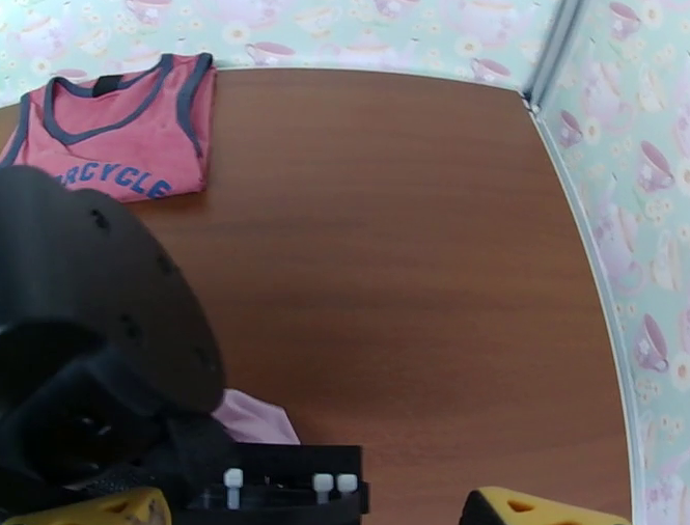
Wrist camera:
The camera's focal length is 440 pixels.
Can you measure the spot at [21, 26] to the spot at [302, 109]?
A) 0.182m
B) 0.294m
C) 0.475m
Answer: C)
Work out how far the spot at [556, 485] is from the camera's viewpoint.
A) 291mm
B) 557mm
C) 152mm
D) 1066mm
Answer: A)
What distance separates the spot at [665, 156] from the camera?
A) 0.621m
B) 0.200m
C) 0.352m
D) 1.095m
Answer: C)
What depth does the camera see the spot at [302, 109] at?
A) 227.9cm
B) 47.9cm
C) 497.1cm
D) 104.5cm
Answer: B)
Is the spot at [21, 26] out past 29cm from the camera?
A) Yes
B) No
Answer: A)
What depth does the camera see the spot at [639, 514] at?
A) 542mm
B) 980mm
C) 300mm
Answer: C)
